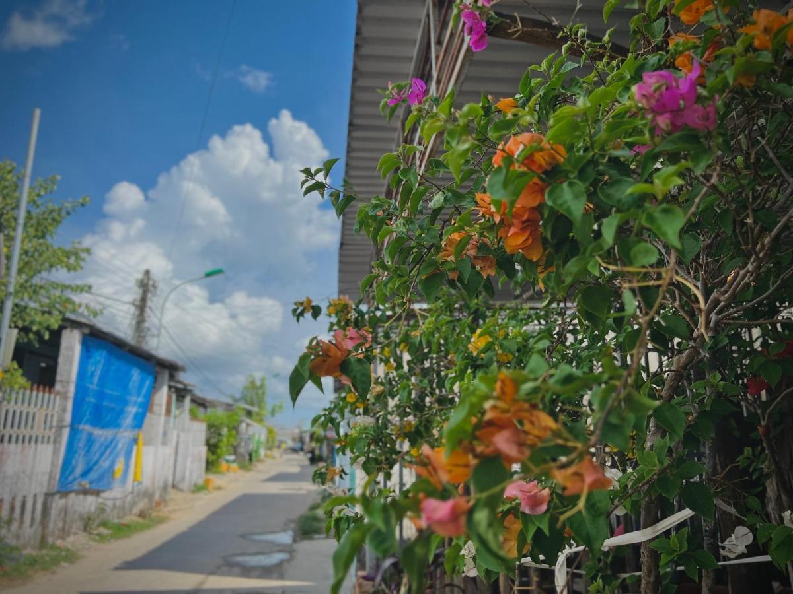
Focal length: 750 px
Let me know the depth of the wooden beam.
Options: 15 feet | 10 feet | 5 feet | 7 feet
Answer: 10 feet
